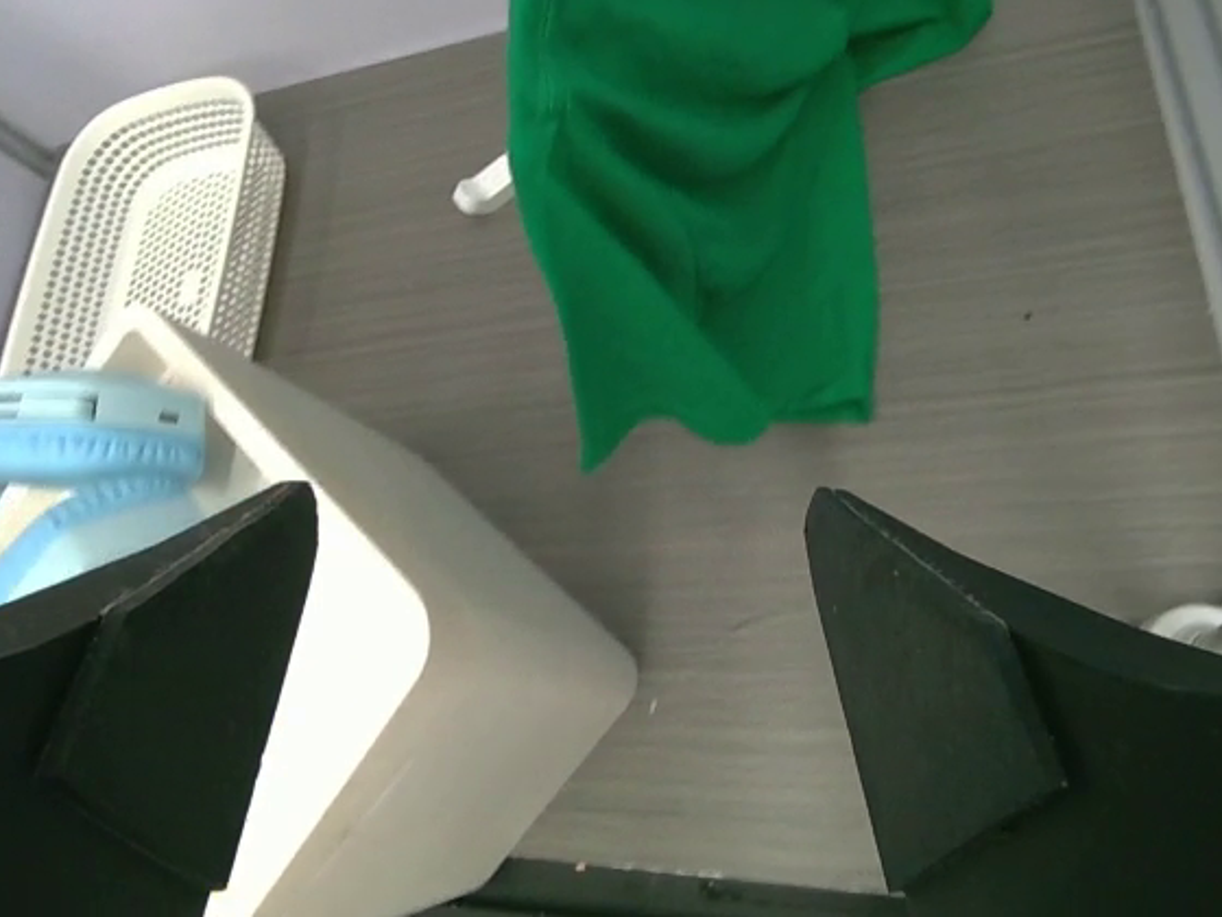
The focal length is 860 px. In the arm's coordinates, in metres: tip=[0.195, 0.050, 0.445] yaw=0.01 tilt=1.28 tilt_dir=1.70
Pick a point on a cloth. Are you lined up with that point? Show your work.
Cloth: pixel (705, 16)
Spot straight below the gripper: (815, 671)
Gap right in the image ≈ 0.008 m, ignoring height (the point only appears left of the landing spot because of the viewpoint)
Gap up in the image ≈ 0.245 m
Image right, in the arm's axes = (cos(yaw), sin(yaw)) = (cos(0.01), sin(0.01)) = (1.000, 0.010)
Image up, in the arm's axes = (-sin(yaw), cos(yaw)) = (-0.010, 1.000)
Move = gap right × image right + gap up × image up = 0.008 × (1.000, 0.010) + 0.245 × (-0.010, 1.000) = (0.006, 0.245) m
Goal = tip + move = (0.195, 0.050) + (0.006, 0.245) = (0.201, 0.295) m
Length of the move = √(0.006² + 0.245²) = 0.245 m
Lined up (within 0.02 m)? 0.245 ≥ 0.02, so no
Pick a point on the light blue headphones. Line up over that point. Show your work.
Light blue headphones: pixel (114, 437)
Spot straight below the gripper: (815, 671)
Gap right in the image ≈ -0.250 m
Gap up in the image ≈ 0.077 m
Image right, in the arm's axes = (cos(yaw), sin(yaw)) = (cos(0.01), sin(0.01)) = (1.000, 0.010)
Image up, in the arm's axes = (-sin(yaw), cos(yaw)) = (-0.010, 1.000)
Move = gap right × image right + gap up × image up = -0.250 × (1.000, 0.010) + 0.077 × (-0.010, 1.000) = (-0.251, 0.074) m
Goal = tip + move = (0.195, 0.050) + (-0.251, 0.074) = (-0.056, 0.124) m
Length of the move = √((-0.251)² + 0.074²) = 0.262 m
Already lined up (within 0.02 m)? 0.262 ≥ 0.02, so no
